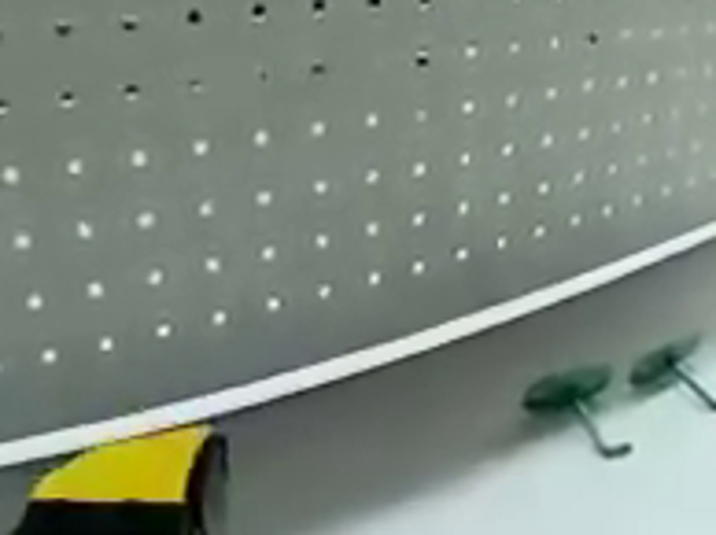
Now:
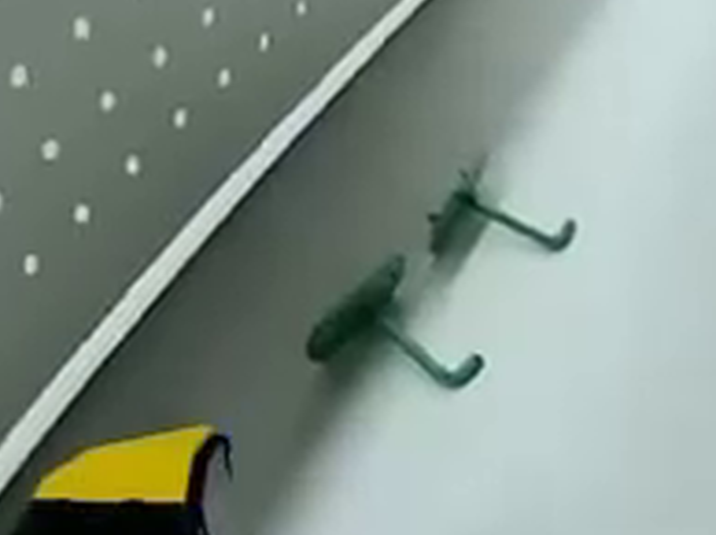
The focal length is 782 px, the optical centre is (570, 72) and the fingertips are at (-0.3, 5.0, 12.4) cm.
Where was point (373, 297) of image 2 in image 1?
[581, 386]
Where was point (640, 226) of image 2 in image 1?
out of view
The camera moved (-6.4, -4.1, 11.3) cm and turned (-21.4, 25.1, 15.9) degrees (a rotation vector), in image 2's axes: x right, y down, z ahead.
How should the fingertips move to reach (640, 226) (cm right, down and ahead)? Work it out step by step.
Match in image 1: out of view, so can't triangulate
Depth ≈ 28.0 cm
Right of the camera = (x − centre x) × depth ÷ focal length = (640 − 570) × 28.0 ÷ 782 = 2.5 cm
Down from the camera = (y − centre y) × depth ÷ focal length = (226 − 72) × 28.0 ÷ 782 = 5.5 cm
From the fingertips = (right, down, depth) − fingertips = (2.5, 5.5, 28.0) − (-0.3, 5.0, 12.4) = (2.8, 0.5, 15.6) cm
Between the fingers? no
